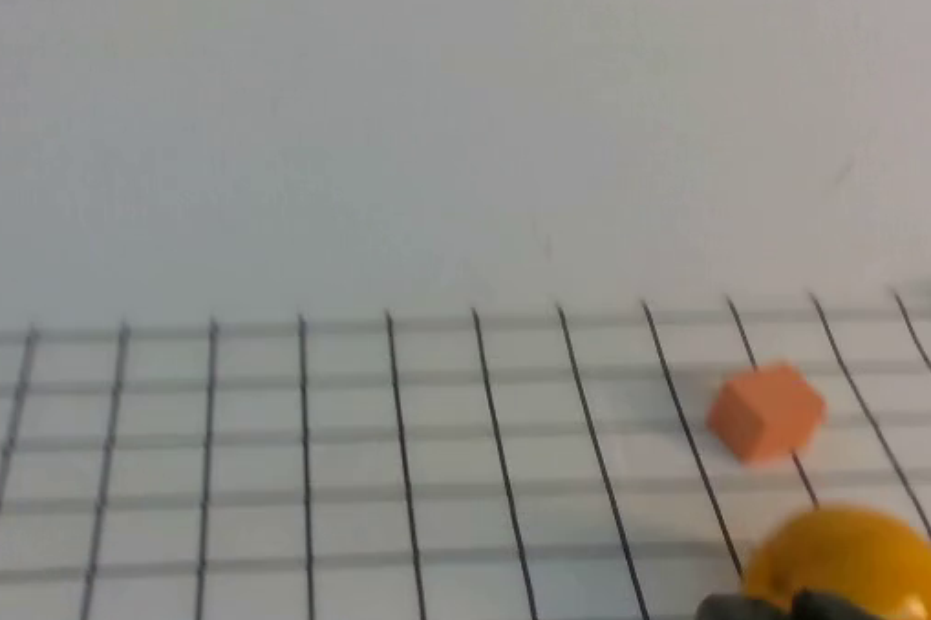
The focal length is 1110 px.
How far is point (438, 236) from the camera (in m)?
0.584
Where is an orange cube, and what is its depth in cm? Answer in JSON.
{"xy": [765, 410], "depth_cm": 56.4}
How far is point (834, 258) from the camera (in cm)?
61.5
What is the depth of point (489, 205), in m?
0.570
